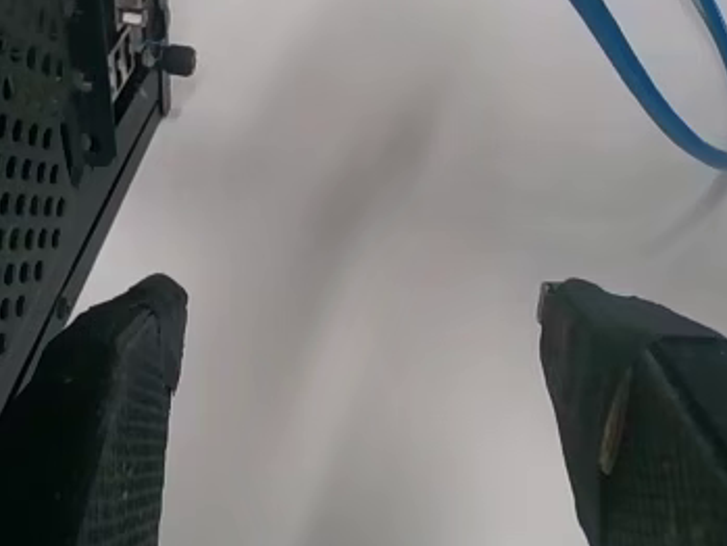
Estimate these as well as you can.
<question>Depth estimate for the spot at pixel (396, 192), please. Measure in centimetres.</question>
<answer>About 24.5 cm</answer>
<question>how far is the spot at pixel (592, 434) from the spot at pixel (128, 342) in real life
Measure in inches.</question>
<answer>About 1.9 in</answer>
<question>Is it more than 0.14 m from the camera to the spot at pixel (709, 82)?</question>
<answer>Yes</answer>
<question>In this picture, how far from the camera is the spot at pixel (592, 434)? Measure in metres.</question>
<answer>About 0.086 m</answer>
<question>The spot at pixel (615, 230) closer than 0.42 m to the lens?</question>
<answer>Yes</answer>
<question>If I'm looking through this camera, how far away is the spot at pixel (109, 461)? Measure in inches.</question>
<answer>About 2.7 in</answer>
